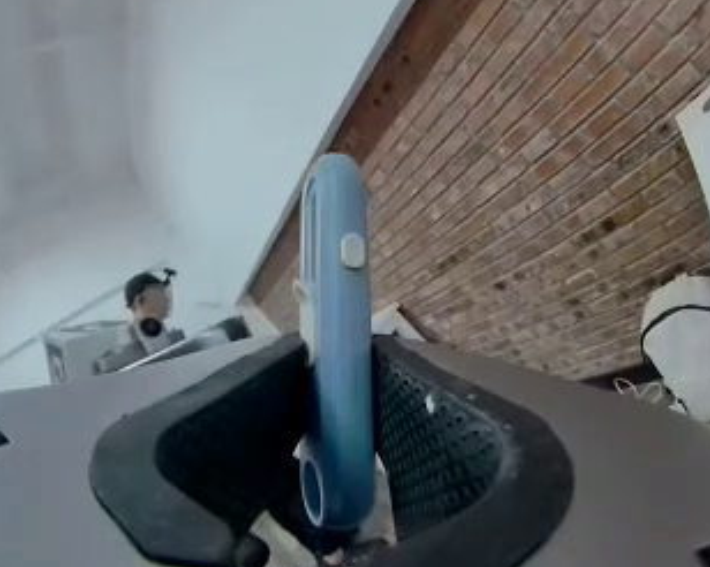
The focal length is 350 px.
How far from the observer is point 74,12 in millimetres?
1226

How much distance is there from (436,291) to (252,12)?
1295 millimetres

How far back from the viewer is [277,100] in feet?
3.722

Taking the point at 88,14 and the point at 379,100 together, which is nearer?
the point at 379,100

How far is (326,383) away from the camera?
0.110 meters

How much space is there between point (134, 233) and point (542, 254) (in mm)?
3133

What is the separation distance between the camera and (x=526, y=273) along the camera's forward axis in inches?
44.34

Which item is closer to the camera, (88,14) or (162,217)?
(88,14)

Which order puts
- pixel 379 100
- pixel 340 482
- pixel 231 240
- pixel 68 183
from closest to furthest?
1. pixel 340 482
2. pixel 379 100
3. pixel 231 240
4. pixel 68 183

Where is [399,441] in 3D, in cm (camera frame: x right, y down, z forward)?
(1.3, 4.6, 10.4)

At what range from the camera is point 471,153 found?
970 mm

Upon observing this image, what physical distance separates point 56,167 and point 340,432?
3.408 meters

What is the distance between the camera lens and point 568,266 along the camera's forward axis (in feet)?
3.323

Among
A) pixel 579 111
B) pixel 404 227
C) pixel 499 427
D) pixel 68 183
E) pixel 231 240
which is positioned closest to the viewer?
pixel 499 427

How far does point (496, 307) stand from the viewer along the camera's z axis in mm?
1305

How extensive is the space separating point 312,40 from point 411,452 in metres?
1.113

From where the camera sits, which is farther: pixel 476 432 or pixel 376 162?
pixel 376 162

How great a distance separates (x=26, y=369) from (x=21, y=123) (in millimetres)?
1901

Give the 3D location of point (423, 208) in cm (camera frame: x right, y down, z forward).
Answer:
(24.6, -26.0, 122.3)

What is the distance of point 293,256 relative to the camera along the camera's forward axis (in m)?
2.052

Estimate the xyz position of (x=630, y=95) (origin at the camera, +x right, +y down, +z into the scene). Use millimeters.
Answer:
(656, -383, 615)

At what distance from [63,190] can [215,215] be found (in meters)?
1.887

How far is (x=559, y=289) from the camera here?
1086mm
